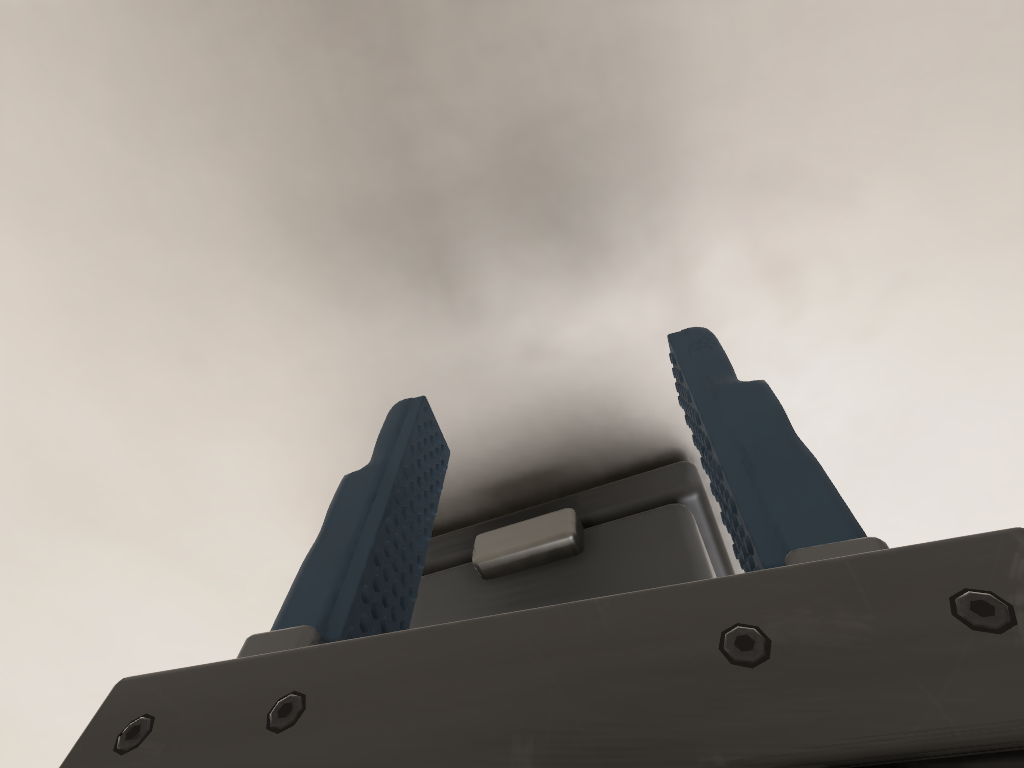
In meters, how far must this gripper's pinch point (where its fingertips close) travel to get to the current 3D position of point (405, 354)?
0.076

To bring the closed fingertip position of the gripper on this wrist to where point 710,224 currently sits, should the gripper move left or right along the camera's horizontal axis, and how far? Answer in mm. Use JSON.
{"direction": "right", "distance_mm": 52}

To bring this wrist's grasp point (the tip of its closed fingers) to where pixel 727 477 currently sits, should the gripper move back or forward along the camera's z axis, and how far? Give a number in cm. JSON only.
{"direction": "back", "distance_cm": 5.9}

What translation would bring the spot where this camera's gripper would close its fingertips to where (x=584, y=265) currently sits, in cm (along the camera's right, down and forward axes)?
(1.3, -4.2, 3.8)

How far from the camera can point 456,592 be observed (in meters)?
0.212

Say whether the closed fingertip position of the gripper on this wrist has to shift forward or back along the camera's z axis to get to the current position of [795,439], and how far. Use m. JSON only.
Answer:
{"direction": "back", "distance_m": 0.056}

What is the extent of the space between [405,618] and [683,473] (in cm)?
13.1

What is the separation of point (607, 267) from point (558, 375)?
43mm

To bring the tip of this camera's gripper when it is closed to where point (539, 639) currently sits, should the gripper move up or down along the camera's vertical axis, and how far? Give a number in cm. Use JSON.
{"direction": "down", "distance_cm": 2.5}

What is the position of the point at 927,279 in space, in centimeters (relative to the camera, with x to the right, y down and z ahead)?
(13.4, -3.4, 19.0)

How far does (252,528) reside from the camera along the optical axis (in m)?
0.256

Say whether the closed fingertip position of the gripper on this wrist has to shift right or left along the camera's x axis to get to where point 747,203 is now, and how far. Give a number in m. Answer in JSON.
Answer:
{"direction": "right", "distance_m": 0.062}

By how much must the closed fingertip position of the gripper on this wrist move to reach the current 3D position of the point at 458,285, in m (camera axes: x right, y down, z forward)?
(-0.028, -0.036, 0.044)

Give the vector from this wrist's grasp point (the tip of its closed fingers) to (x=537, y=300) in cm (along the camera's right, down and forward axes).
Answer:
(-0.2, -3.2, 4.5)

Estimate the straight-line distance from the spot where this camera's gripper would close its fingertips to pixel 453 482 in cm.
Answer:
9.9

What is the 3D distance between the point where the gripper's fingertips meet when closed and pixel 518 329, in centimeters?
5.6

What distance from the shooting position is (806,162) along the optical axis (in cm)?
17.4

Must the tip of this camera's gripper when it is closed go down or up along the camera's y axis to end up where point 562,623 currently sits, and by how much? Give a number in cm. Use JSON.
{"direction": "down", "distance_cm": 2.3}

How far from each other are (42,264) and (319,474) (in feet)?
0.391

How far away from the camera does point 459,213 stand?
186mm
